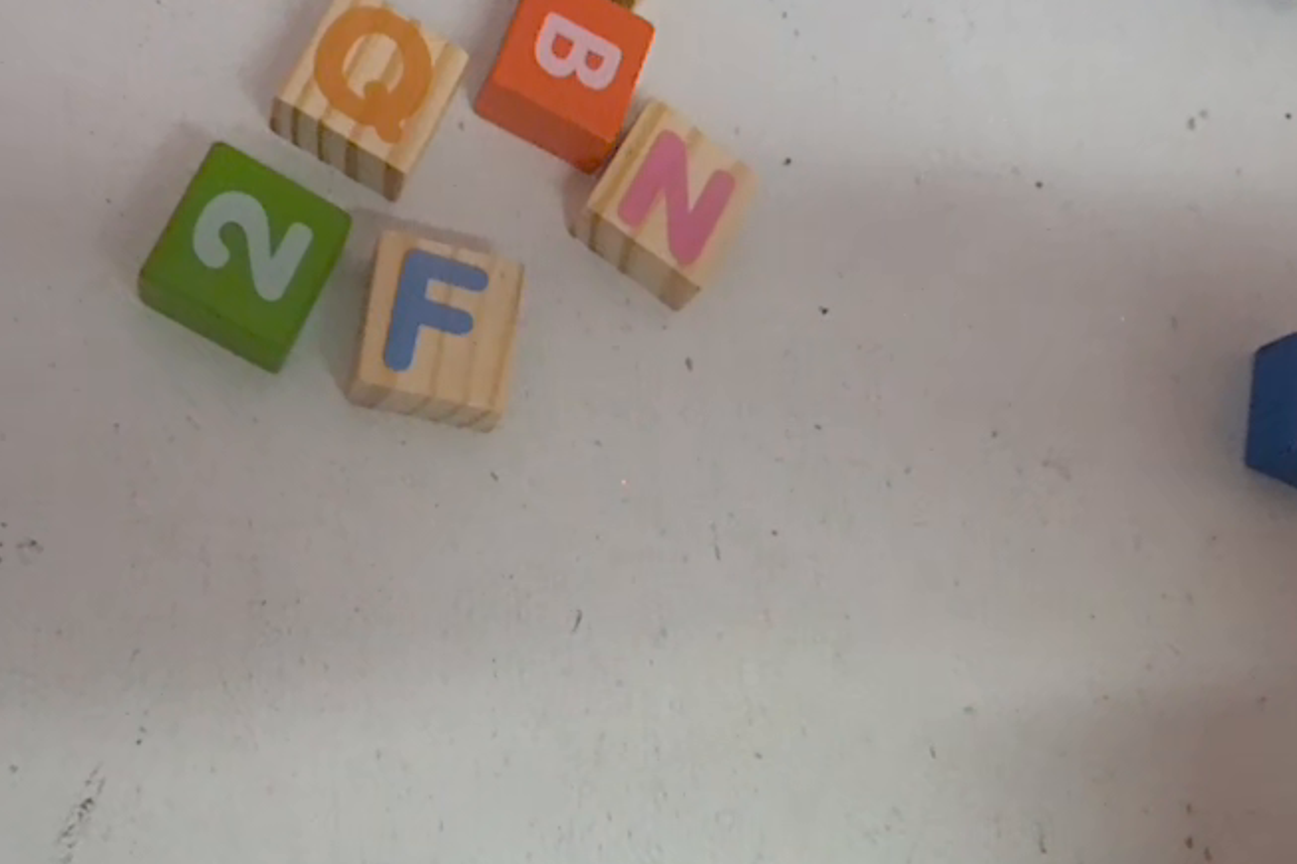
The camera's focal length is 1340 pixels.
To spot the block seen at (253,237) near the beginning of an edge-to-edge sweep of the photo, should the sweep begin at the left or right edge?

left

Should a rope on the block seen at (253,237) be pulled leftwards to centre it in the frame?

no

